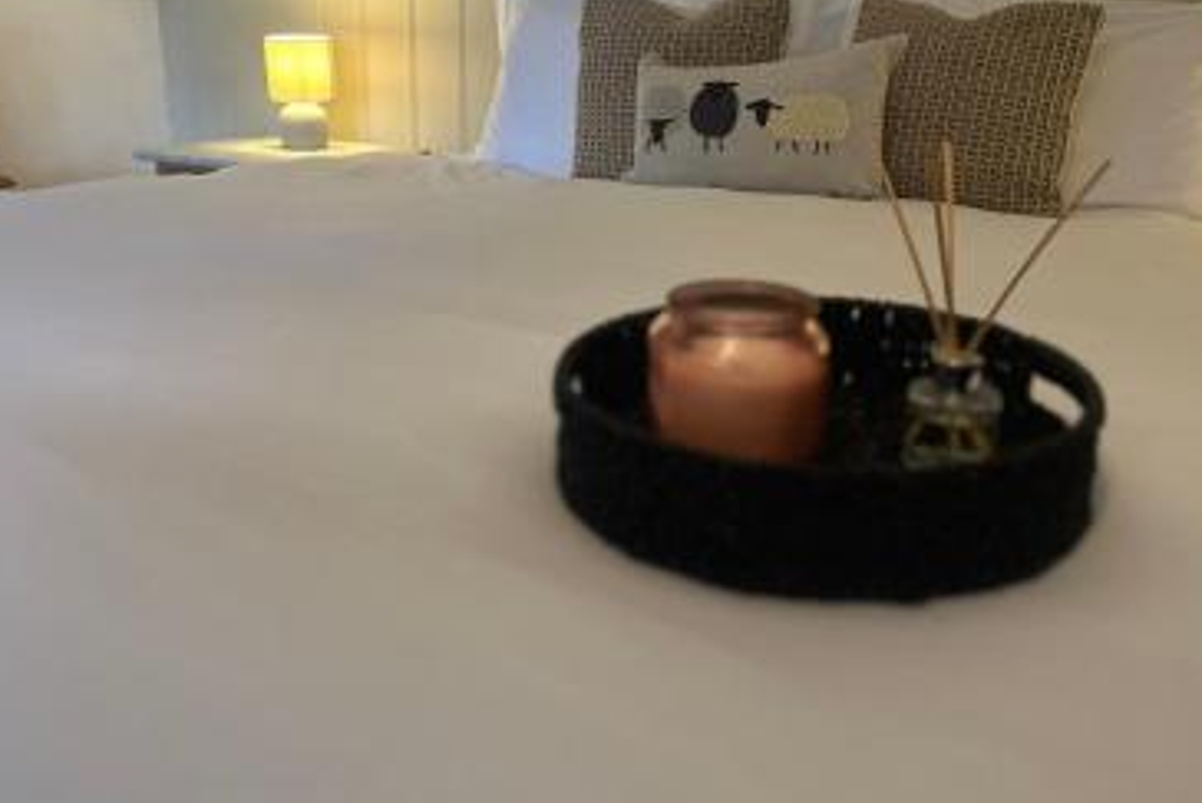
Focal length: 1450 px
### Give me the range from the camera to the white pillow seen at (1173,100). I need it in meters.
2.171 m.

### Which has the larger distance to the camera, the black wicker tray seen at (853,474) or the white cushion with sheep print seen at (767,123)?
The white cushion with sheep print.

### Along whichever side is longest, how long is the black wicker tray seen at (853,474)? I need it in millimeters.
383 mm.

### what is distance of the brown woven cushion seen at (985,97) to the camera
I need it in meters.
2.149 m.

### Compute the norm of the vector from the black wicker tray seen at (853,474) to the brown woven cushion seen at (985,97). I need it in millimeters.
1261 mm.

